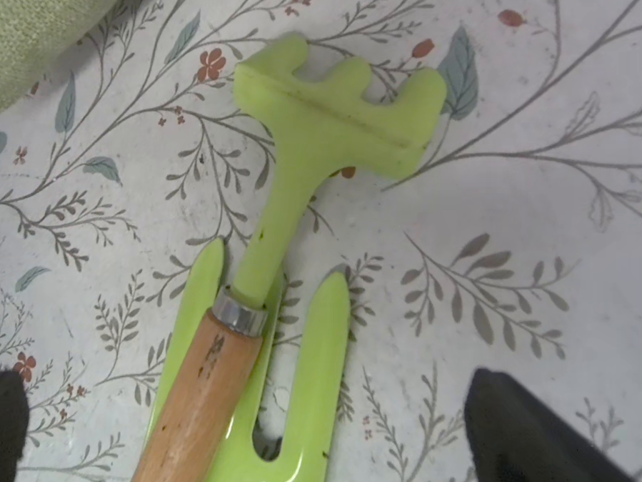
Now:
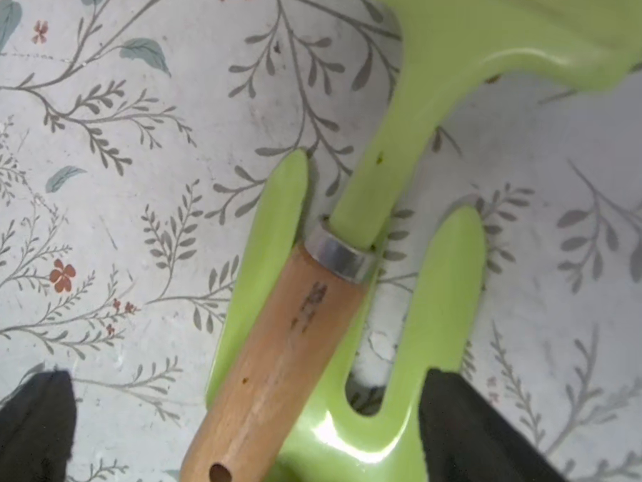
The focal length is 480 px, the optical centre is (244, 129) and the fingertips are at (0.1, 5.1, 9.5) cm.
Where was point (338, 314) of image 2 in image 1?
[237, 362]
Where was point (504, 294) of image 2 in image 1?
[370, 343]
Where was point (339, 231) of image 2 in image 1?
[237, 295]
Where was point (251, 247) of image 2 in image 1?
[179, 321]
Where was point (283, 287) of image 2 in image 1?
[195, 344]
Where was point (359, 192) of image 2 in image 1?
[250, 262]
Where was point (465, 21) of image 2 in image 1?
[312, 134]
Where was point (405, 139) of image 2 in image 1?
[281, 220]
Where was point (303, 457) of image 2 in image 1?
out of view
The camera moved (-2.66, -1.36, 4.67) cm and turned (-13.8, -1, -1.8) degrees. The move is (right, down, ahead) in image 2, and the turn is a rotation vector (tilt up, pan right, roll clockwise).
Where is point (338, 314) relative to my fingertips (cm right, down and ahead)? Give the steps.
Match in image 1: (237, 362)
Lens distortion: small
With the camera's turn undone = (237, 362) rotated by (13.8, 1, 1.8) degrees = (241, 232)
Disparity in x = 241 - 338 = -97 px
Pixels from centre = 241 - 244 = -3 px
Depth = (focal length * move right - pixels from centre * move ahead) / disparity = (480 * (-2.66) - (-3) * 4.67) / (-97) = (-1276.8 - (-14.01)) / (-97) = -1262.79 / (-97) = 13.0 cm
Right of the camera ≈ 2.6 cm
Down from the camera ≈ 4.7 cm
From the fingertips = (right, down, depth) - fingertips = (2.6, 4.7, 13.0) - (0.1, 5.1, 9.5) = (2.5, -0.4, 3.5) cm
If I closed now, would that point be between the fingertips? no
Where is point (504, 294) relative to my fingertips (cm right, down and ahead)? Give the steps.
Match in image 1: (370, 343)
Lens distortion: small
With the camera's turn undone = (370, 343) rotated by (13.8, 1, 1.8) degrees = (365, 220)
Disparity in x = 365 - 504 = -139 px
Pixels from centre = 365 - 244 = 121 px
Depth = (focal length * move right - pixels from centre * move ahead) / disparity = (480 * (-2.66) - 121 * 4.67) / (-139) = (-1276.8 - 565.07) / (-139) = -1841.87 / (-139) = 13.3 cm
Right of the camera ≈ 7.3 cm
Down from the camera ≈ 4.3 cm
From the fingertips = (right, down, depth) - fingertips = (7.3, 4.3, 13.3) - (0.1, 5.1, 9.5) = (7.2, -0.8, 3.8) cm
If I closed now, would that point be between the fingertips? no
